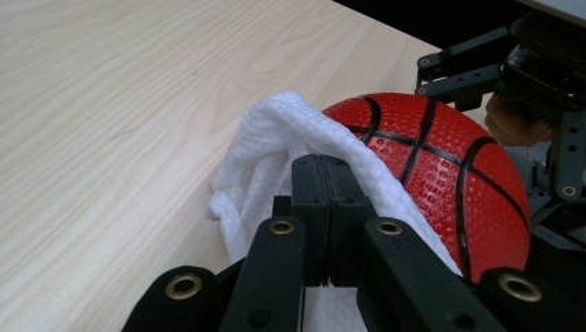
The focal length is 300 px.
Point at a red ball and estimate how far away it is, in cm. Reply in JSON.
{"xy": [451, 163], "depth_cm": 11.1}
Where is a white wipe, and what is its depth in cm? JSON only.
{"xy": [285, 130], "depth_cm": 12.7}
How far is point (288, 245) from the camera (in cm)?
6.6
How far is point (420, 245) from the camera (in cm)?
6.5
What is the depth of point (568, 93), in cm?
16.6
